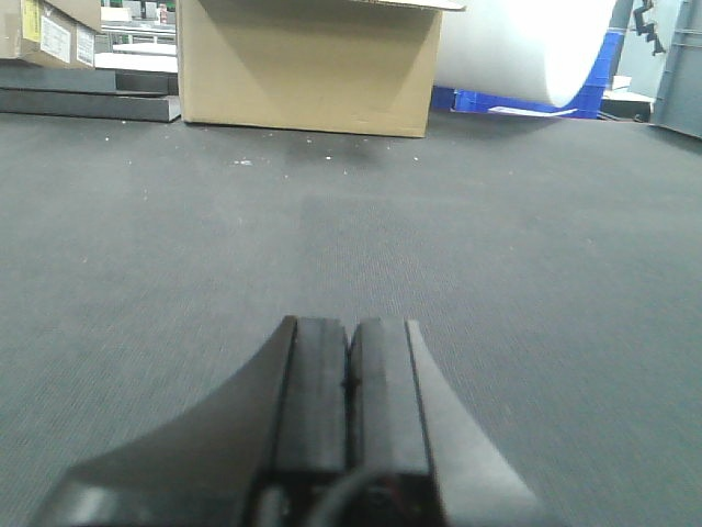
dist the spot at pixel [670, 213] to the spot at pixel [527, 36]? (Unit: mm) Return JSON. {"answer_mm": 513}
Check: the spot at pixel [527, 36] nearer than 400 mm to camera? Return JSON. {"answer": false}
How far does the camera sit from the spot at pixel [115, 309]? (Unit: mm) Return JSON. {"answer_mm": 383}
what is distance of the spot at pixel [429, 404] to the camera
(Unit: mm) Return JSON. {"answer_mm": 87}
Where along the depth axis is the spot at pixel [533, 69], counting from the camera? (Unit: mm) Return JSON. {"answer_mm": 1080}
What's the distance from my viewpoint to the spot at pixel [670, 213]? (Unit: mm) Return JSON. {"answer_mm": 690}
